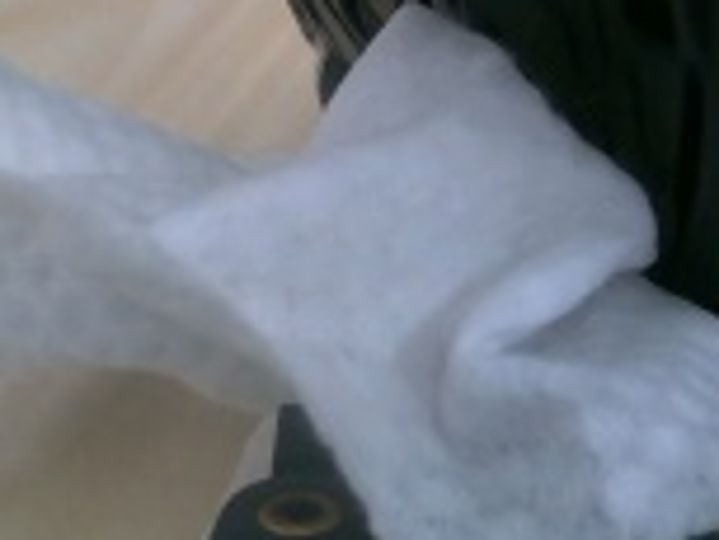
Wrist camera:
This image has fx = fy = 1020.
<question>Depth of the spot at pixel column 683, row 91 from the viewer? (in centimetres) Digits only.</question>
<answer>7.0</answer>
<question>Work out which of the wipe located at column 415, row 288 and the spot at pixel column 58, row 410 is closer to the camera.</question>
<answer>wipe located at column 415, row 288</answer>
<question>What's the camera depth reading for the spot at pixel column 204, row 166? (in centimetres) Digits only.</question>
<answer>9.4</answer>
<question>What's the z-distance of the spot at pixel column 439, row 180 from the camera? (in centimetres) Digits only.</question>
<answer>8.2</answer>
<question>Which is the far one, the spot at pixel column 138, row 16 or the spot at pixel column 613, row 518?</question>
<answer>spot at pixel column 138, row 16</answer>
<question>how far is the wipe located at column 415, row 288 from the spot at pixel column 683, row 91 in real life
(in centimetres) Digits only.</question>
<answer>2.5</answer>
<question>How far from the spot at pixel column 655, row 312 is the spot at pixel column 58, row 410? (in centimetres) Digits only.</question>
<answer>8.9</answer>
